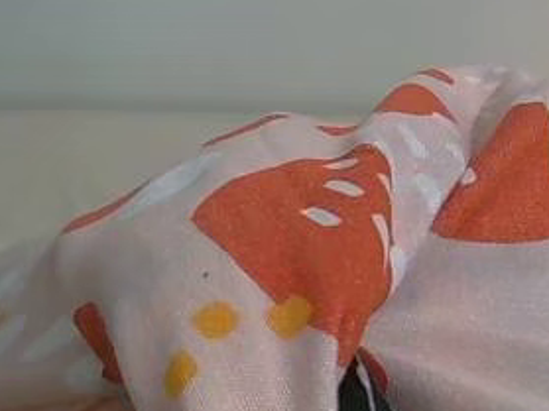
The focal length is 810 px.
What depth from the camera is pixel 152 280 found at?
88 mm

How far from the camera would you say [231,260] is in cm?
8.9

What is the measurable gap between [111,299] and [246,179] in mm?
25

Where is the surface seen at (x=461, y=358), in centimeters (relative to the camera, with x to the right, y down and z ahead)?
(2.4, 1.9, 10.5)

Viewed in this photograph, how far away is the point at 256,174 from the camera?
106mm

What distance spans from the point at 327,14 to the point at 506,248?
0.797 m

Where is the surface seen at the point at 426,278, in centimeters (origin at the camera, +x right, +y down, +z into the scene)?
(2.1, 1.0, 11.4)

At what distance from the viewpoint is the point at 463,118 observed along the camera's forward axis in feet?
0.464

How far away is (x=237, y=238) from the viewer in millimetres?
93

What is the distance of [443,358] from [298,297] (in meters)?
0.027

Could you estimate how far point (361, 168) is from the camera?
0.114 meters

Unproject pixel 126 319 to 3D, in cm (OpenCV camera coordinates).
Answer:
(-1.6, 1.2, 8.6)

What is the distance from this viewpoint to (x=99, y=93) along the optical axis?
2.879ft

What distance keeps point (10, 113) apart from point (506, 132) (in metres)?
0.774

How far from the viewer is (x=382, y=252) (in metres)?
0.100

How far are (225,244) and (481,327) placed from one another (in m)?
0.039

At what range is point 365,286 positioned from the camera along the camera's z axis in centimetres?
9.4

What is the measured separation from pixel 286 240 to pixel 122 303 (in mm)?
20
